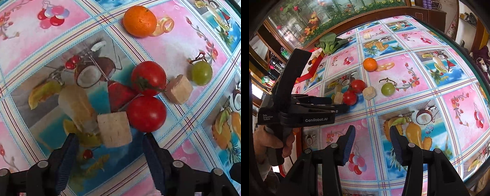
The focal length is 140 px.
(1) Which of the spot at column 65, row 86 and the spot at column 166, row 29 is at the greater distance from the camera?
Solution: I'd go with the spot at column 166, row 29.
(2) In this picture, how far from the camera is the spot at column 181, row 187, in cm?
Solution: That's 5.7 centimetres.
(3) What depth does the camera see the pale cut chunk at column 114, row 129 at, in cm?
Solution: The camera is 10.7 centimetres from the pale cut chunk at column 114, row 129.
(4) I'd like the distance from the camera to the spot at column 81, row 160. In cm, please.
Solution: I'd estimate 11.9 centimetres.
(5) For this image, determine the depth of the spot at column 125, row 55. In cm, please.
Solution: Estimated at 14.6 centimetres.
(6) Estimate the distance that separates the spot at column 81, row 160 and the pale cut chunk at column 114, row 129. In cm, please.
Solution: Just about 4.6 centimetres.
